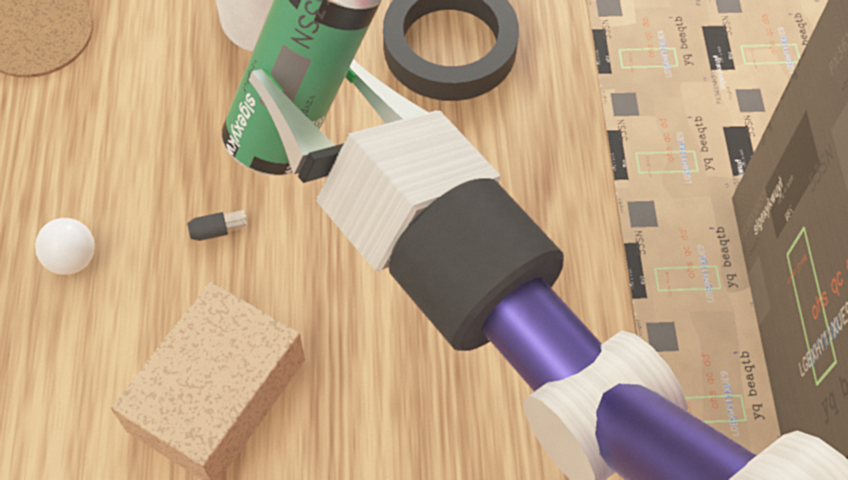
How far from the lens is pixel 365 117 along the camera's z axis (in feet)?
2.900

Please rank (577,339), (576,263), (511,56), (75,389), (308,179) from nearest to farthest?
(577,339), (308,179), (75,389), (576,263), (511,56)

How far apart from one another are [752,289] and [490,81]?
2.660 ft

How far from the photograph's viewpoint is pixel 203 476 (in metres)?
0.729

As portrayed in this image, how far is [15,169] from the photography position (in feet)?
2.813

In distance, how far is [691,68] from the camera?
1755mm

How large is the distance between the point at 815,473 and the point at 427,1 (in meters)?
0.587

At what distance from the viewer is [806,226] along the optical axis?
1.355 metres

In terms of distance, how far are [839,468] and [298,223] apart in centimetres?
49.2

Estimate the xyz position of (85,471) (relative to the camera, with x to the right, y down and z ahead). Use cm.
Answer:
(-22.2, 15.2, 74.6)

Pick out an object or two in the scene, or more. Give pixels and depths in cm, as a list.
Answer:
- ball (64,246): 78.4 cm
- box (210,383): 72.6 cm

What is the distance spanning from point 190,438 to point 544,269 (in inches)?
10.71

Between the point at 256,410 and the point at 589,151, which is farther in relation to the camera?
the point at 589,151

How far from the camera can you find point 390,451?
2.477ft

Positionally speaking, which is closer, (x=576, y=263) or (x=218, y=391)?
(x=218, y=391)

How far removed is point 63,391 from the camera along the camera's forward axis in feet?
2.534

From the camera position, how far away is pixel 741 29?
1793 millimetres

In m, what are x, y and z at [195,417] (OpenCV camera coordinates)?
(-0.144, 0.112, 0.715)
